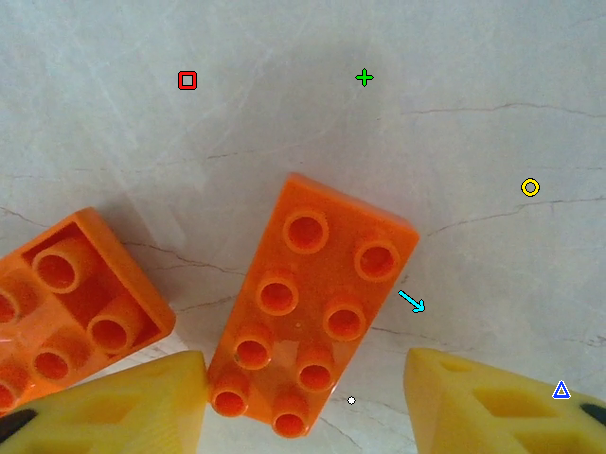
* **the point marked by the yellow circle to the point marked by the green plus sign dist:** 4.6 cm
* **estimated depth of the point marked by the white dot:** 10.6 cm
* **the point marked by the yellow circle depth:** 8.5 cm
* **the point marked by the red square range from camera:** 8.0 cm
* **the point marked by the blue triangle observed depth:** 6.8 cm
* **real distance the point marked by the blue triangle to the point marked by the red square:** 9.6 cm
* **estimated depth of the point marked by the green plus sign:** 7.9 cm
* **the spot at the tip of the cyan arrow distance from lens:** 9.6 cm
